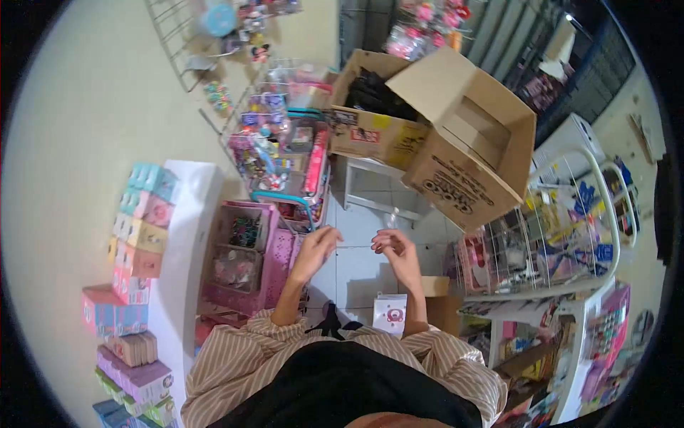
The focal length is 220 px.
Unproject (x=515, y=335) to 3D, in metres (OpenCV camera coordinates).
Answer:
(0.757, 0.534, 0.576)

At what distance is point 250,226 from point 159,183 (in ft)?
1.017

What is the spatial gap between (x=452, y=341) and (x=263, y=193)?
0.749m

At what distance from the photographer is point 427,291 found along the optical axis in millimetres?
958

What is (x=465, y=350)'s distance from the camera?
24.3 centimetres

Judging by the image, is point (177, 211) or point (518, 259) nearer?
point (177, 211)

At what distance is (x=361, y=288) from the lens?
1.350 m

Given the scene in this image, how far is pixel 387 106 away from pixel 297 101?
1.473 feet

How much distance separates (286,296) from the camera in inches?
13.89

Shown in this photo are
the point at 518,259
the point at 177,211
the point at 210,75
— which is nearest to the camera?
the point at 177,211

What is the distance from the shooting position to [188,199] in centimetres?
33.6

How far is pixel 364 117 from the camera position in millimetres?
613

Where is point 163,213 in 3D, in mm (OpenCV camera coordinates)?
(-312, 8, 302)

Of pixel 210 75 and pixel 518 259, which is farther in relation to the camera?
pixel 518 259

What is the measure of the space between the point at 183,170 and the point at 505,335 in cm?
122.1

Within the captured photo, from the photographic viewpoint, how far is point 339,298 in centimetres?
128.7

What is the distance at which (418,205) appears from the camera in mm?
1491

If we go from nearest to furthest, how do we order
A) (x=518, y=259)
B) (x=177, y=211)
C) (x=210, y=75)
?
1. (x=177, y=211)
2. (x=210, y=75)
3. (x=518, y=259)

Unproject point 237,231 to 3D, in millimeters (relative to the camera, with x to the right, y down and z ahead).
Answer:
(-281, 64, 572)

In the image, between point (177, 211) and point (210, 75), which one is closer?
point (177, 211)

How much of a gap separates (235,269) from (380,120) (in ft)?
1.874

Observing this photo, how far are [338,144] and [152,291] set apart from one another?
0.717 metres

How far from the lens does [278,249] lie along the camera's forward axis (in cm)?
84.0
